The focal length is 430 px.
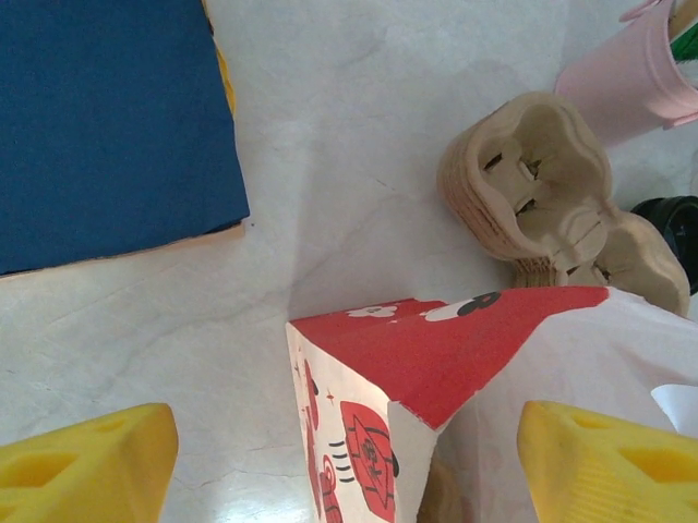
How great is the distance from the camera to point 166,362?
12.74 inches

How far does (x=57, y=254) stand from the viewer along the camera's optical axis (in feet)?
0.87

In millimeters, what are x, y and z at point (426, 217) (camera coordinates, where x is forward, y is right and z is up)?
(374, 73, 40)

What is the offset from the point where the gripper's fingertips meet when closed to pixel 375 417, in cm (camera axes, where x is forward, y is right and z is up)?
(4.5, 1.0, -1.5)

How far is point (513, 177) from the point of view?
34.1 cm

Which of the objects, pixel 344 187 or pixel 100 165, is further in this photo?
pixel 344 187

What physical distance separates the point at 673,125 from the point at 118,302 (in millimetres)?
459

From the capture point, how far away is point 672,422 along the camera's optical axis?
0.16 metres

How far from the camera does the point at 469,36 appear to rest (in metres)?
0.39

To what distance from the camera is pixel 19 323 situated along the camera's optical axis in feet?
1.00

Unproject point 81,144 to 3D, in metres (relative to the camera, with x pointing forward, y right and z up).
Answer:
(0.287, -0.177, 0.080)

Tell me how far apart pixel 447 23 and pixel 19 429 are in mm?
478

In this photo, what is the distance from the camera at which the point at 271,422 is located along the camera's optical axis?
337 millimetres

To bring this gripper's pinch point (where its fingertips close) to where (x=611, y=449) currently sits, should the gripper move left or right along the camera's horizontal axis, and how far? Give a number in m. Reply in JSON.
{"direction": "right", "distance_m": 0.042}

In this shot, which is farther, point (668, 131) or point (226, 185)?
point (668, 131)

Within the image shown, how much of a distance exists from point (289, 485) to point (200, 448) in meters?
0.08

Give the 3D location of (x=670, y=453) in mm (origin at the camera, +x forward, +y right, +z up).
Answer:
(69, 53, -31)

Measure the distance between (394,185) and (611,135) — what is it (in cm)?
20.6

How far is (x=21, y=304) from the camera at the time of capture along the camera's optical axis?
305mm

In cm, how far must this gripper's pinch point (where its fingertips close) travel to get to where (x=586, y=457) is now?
4.6

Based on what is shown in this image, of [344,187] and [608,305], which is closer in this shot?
[608,305]

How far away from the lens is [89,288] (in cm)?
31.6

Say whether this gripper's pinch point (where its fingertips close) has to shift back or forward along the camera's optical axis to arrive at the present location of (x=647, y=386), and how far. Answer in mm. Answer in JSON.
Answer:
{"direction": "forward", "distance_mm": 69}

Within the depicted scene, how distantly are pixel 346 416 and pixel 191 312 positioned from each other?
7.75 inches

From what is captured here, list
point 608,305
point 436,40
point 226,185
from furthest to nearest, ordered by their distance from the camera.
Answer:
1. point 436,40
2. point 226,185
3. point 608,305

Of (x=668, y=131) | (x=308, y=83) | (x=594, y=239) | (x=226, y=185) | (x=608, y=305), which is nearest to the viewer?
(x=608, y=305)

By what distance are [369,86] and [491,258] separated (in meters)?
0.19
